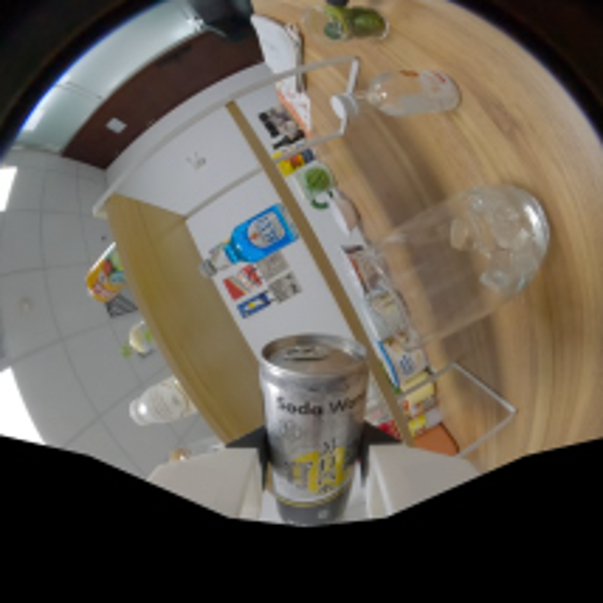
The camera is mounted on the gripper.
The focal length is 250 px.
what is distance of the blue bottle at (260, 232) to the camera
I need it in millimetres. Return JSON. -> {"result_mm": 202}
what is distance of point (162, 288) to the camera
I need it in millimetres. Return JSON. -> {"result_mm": 243}
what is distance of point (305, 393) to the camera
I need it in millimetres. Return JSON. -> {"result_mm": 91}
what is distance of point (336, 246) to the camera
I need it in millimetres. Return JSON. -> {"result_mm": 1984}
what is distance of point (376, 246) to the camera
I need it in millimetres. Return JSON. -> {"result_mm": 115}
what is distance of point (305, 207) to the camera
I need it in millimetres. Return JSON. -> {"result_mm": 1955}
